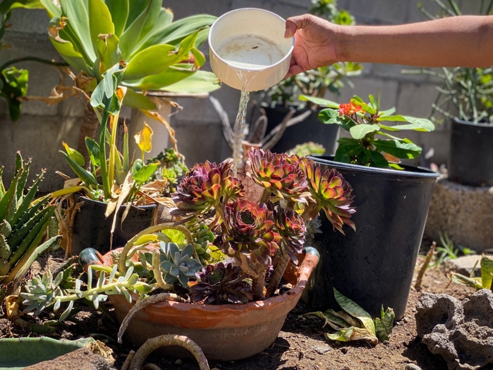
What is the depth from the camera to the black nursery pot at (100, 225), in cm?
164.5
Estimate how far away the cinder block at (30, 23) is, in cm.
274.2
